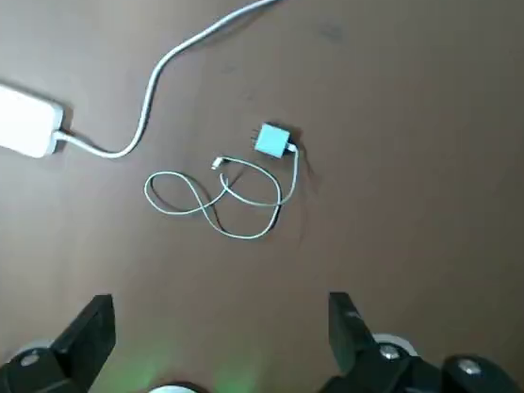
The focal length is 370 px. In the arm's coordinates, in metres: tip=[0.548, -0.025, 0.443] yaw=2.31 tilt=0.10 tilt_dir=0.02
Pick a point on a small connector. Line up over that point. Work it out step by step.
Small connector: pixel (273, 143)
Where the gripper would land: (258, 149)
Offset right in the picture ≈ 0.023 m
Offset up in the picture ≈ 0.014 m
Picture right, in the arm's axes = (cos(yaw), sin(yaw)) = (cos(2.31), sin(2.31)) = (-0.674, 0.739)
Picture up, in the arm's axes = (-sin(yaw), cos(yaw)) = (-0.739, -0.674)
Move = offset right × picture right + offset up × picture up = 0.023 × (-0.674, 0.739) + 0.014 × (-0.739, -0.674) = (-0.026, 0.008) m
Target = tip + move = (0.548, -0.025) + (-0.026, 0.008) = (0.522, -0.017) m
Distance to move = √((-0.026)² + 0.008²) = 0.027 m
Lined up before the move (within 0.02 m)? 0.027 ≥ 0.02, so no
